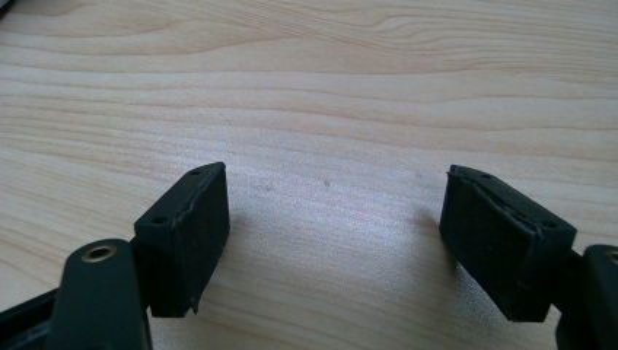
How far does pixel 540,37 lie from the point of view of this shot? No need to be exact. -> About 149 millimetres
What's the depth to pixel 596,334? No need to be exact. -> About 51 millimetres
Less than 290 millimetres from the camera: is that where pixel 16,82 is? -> Yes
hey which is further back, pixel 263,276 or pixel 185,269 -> Pixel 263,276
